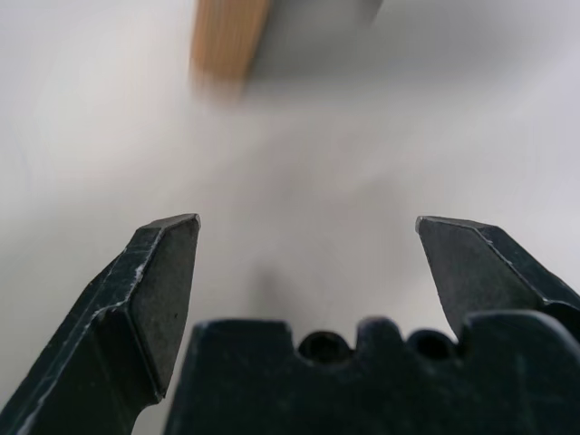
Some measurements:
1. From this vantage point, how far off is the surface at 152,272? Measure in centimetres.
approx. 7 cm
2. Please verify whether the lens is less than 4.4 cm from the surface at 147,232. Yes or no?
no
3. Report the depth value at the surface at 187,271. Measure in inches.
approx. 4 in
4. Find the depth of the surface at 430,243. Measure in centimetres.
approx. 10 cm
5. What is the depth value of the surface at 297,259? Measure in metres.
approx. 0.14 m
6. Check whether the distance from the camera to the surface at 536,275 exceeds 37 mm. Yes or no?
yes
